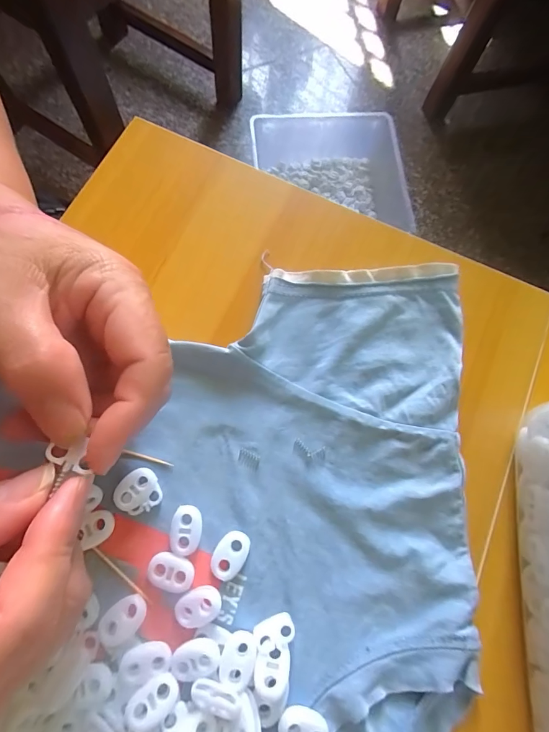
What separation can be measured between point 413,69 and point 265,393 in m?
1.211

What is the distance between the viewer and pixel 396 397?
21.1cm

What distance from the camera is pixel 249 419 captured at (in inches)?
8.00

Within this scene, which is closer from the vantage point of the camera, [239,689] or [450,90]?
[239,689]

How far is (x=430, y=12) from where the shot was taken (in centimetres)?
108.6

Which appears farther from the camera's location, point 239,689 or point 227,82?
point 227,82

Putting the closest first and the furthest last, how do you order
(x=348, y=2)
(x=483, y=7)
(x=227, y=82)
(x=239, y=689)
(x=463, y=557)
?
(x=239, y=689), (x=463, y=557), (x=483, y=7), (x=227, y=82), (x=348, y=2)

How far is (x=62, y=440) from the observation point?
0.425 feet

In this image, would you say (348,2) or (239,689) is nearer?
(239,689)

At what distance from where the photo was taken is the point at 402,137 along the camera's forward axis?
3.047 feet

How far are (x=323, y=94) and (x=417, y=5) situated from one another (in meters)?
0.441

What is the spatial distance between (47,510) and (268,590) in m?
0.115

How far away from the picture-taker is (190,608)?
174mm

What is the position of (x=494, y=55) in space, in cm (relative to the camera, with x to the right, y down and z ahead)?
(61.0, -86.1, 102.3)

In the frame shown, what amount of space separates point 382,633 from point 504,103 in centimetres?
128.3

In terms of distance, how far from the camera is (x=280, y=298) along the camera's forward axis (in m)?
0.216

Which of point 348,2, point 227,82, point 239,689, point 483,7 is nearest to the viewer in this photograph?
point 239,689

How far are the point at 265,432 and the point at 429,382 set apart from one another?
0.096 meters

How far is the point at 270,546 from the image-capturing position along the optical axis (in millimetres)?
190

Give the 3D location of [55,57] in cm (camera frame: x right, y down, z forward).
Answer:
(-32.2, -45.3, 53.1)

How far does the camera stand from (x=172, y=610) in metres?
0.177

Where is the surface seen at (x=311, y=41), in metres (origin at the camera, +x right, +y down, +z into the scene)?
(0.103, -0.899, 1.014)

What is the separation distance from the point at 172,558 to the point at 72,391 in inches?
4.01
